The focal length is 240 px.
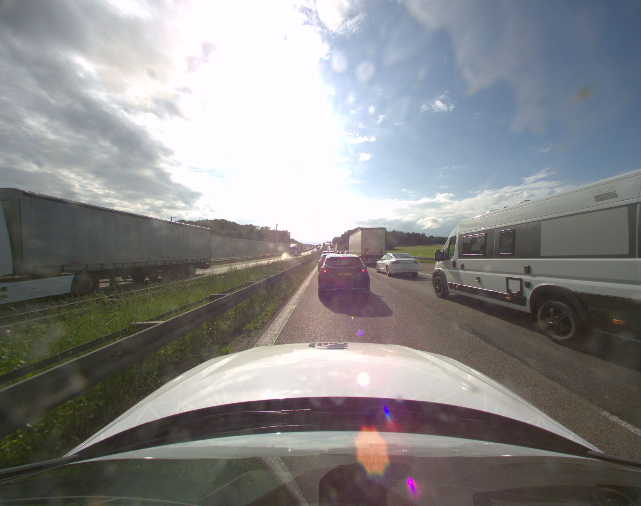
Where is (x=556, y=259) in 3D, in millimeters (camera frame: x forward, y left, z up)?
(3860, -3721, -127)

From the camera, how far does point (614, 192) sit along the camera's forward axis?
3.13 metres

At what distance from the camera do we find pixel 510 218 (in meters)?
4.88

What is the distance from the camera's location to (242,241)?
2792 inches

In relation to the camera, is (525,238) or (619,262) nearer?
(619,262)

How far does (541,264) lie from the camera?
4.13 meters

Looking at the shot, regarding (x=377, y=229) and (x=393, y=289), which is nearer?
(x=393, y=289)

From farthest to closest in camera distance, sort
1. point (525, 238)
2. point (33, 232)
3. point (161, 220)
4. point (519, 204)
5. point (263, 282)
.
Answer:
1. point (161, 220)
2. point (33, 232)
3. point (263, 282)
4. point (519, 204)
5. point (525, 238)

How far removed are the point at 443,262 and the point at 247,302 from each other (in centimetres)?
602

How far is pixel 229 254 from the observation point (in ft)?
199

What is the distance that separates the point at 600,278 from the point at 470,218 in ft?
10.9

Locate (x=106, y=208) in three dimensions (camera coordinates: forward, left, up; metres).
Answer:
(11.66, 10.60, 2.06)

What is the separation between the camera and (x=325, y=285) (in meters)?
7.50

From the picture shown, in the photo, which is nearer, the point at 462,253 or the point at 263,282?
the point at 462,253

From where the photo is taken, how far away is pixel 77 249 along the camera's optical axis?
10.3m

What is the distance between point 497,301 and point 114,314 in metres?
6.95

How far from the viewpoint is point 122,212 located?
12518 mm

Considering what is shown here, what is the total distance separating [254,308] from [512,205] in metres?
6.30

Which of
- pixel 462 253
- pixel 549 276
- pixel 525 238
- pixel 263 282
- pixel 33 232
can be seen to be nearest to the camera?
pixel 549 276

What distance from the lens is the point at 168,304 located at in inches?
151

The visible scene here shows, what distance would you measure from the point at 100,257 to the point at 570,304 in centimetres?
1618

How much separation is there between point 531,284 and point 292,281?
8.15m

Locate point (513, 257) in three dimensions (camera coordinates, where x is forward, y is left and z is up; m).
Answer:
(4.71, -3.70, -0.12)
